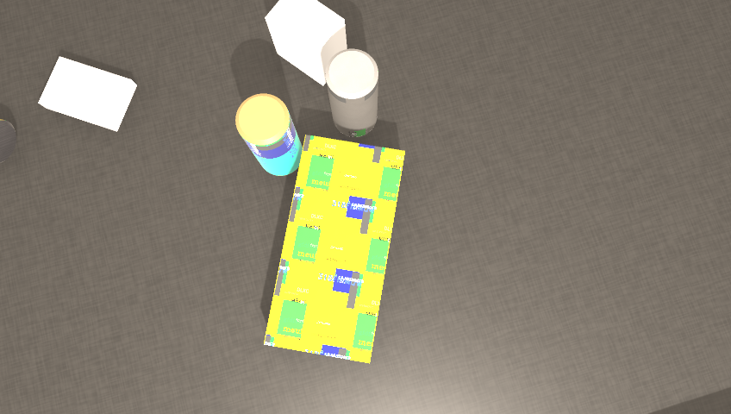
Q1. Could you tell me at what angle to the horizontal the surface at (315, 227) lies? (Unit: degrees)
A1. 0°

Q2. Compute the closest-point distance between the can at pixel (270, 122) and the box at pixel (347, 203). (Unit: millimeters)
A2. 7 mm

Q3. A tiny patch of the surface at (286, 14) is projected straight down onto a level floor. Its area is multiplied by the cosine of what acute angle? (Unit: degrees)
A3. 0°

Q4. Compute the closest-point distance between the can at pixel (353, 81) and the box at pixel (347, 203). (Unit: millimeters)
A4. 24 mm

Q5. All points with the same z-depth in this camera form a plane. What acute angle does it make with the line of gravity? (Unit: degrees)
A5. 79°

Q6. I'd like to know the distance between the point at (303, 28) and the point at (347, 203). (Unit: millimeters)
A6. 195 mm

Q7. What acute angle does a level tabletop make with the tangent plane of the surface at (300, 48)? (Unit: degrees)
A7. 90°

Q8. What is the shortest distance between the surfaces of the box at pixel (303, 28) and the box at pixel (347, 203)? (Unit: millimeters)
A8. 83 mm

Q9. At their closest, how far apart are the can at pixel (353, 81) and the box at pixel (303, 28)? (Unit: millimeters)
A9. 29 mm

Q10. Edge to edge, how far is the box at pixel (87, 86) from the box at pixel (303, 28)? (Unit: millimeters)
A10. 175 mm

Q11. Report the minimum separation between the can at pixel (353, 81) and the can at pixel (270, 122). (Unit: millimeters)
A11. 46 mm

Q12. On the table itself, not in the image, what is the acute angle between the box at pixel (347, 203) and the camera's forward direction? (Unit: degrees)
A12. 12°

